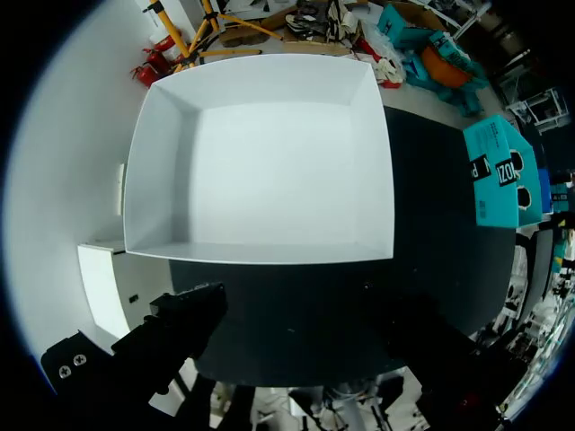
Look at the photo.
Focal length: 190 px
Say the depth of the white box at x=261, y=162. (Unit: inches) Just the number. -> 13.5
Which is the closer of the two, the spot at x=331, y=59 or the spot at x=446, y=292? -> spot at x=331, y=59
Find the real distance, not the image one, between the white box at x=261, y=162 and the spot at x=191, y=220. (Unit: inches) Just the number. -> 7.1
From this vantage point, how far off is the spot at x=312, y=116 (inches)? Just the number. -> 13.5
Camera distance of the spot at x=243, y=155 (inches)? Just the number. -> 13.5
